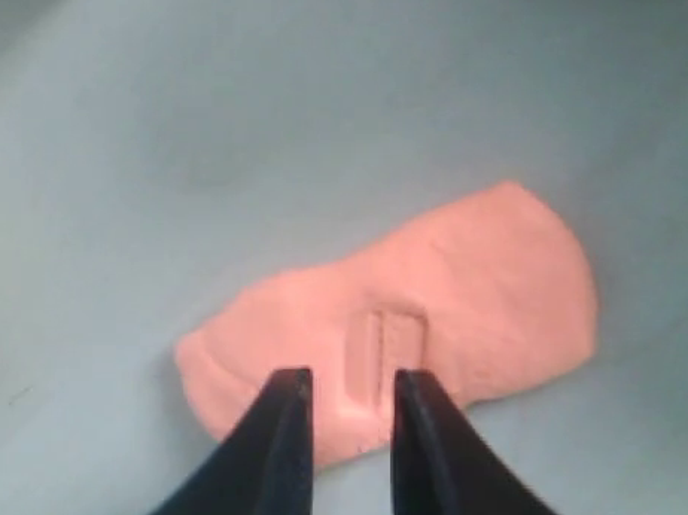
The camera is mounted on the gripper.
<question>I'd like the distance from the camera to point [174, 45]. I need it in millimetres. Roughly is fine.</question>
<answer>144</answer>
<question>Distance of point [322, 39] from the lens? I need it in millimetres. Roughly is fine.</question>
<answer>140</answer>
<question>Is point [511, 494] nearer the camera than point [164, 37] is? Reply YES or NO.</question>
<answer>YES.</answer>
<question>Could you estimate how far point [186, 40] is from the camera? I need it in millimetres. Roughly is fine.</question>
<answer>144</answer>
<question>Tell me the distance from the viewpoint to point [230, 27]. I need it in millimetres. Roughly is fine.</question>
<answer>142</answer>
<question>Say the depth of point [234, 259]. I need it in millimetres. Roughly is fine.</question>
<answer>148</answer>
